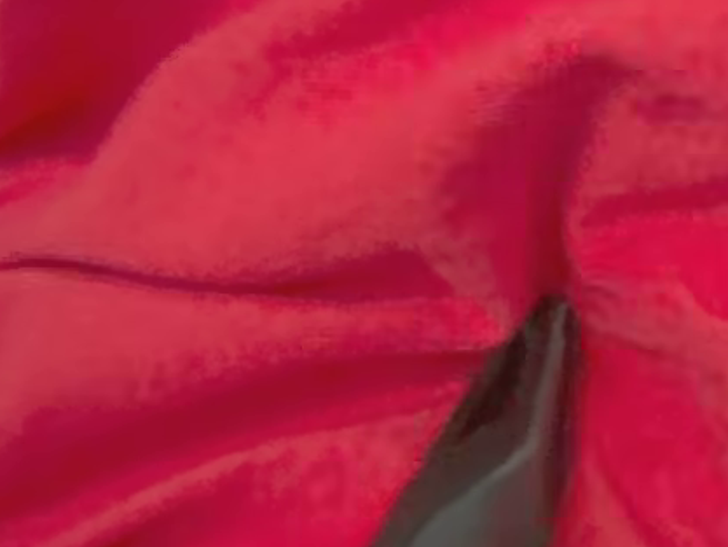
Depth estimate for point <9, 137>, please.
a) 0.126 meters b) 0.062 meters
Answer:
a
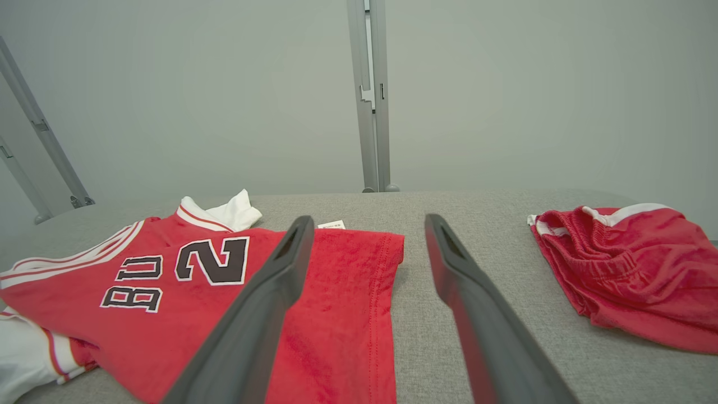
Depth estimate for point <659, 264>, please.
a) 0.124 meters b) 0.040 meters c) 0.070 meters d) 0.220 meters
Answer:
d
